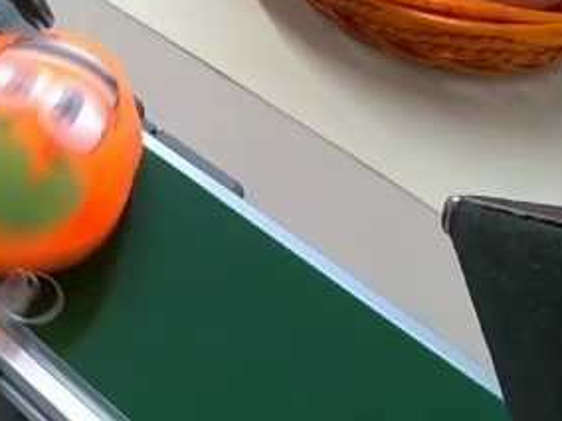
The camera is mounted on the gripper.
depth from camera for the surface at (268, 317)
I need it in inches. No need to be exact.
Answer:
9
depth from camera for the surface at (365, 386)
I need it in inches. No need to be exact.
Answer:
9
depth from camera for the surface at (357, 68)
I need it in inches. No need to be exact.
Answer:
17
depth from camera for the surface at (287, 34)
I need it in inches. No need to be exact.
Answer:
17
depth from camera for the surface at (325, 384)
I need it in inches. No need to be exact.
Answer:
8
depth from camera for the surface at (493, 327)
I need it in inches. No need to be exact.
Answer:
4
